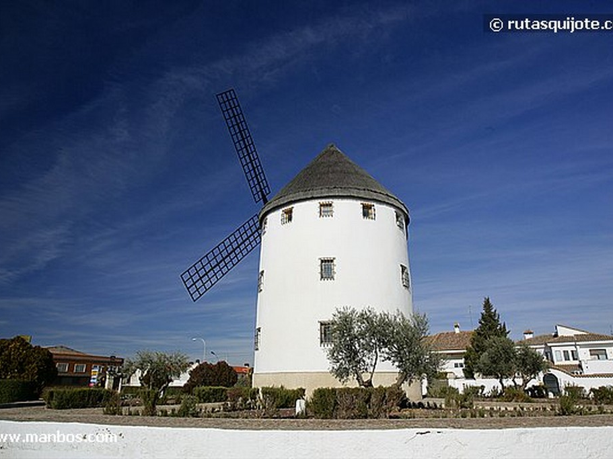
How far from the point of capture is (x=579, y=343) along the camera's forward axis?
44570 millimetres

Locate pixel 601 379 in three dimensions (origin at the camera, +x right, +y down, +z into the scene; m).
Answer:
(19.39, 9.85, 28.88)

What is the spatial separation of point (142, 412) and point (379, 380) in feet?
32.9

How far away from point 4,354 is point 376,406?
65.4ft

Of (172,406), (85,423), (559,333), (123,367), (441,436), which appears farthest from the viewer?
(559,333)

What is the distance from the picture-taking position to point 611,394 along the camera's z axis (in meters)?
22.1

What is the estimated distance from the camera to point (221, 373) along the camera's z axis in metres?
43.0

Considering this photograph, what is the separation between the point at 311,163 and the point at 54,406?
17.2 metres

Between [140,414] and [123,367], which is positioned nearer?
[140,414]

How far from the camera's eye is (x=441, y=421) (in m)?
10.5

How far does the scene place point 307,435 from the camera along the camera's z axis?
8.30 meters

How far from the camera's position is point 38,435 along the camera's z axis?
10.3 metres

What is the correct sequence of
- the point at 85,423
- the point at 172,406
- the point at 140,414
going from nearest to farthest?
the point at 85,423, the point at 140,414, the point at 172,406

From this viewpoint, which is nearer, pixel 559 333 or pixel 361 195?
pixel 361 195

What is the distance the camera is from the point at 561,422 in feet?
32.8

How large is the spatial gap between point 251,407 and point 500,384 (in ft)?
66.0

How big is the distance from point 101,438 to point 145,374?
1419cm

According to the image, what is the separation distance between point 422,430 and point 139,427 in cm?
576

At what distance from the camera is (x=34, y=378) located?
2334cm

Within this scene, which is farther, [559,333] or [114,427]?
[559,333]

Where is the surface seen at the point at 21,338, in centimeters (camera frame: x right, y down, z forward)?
(-1563, 596, 2425)

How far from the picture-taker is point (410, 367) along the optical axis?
15732 millimetres

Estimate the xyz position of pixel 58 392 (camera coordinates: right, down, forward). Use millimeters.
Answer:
(-9967, 6531, 17763)
